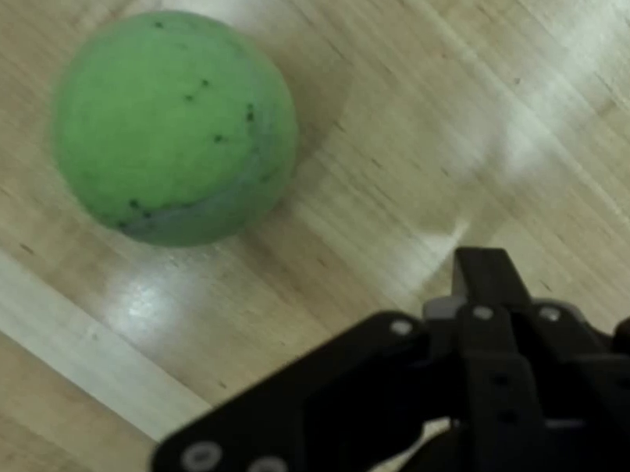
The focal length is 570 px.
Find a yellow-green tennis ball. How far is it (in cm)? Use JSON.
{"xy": [172, 105], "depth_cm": 13.5}
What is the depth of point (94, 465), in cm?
23.0
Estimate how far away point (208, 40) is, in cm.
14.3
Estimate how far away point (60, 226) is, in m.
0.20
